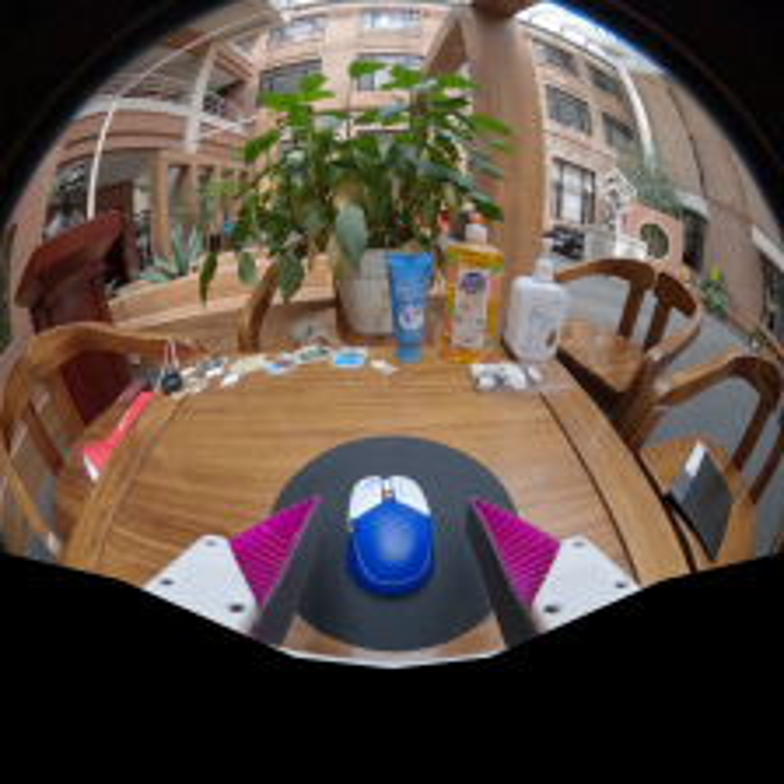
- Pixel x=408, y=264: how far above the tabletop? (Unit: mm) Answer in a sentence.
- Measured up from the tabletop, pixel x=408, y=264 is at 142 mm.
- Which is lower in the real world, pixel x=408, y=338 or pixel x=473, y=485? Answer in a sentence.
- Of pixel x=408, y=338 and pixel x=473, y=485, pixel x=473, y=485 is lower.
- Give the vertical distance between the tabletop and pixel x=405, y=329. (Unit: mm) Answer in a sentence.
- Relative to the tabletop, the height of pixel x=405, y=329 is 50 mm.
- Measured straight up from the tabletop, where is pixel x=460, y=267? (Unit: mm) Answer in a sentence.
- Pixel x=460, y=267 is 142 mm above the tabletop.
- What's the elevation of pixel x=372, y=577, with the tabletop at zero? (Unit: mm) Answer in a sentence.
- Measured up from the tabletop, pixel x=372, y=577 is at 29 mm.
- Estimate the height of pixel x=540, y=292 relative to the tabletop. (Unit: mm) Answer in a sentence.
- Measured up from the tabletop, pixel x=540, y=292 is at 116 mm.
